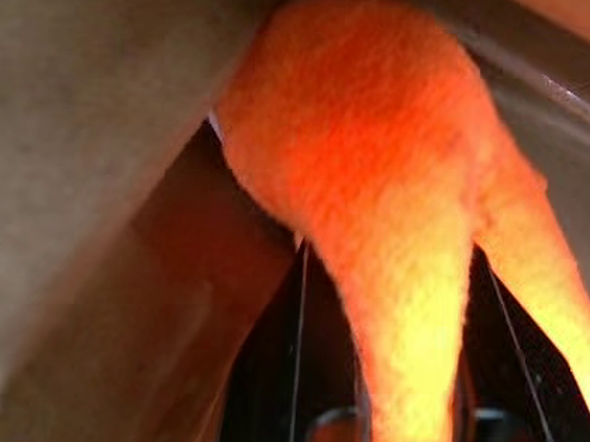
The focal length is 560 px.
Checking: how far is the point at [455, 403] from the orange plush toy at [380, 220]? [centimetres] Number only. 2.2
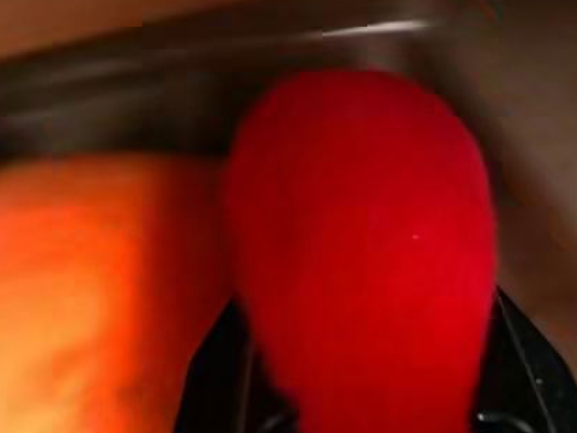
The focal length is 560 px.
Checking: how far is the red toy at [365, 269] from the point at [576, 399]? [centimetres] Number only. 2.9
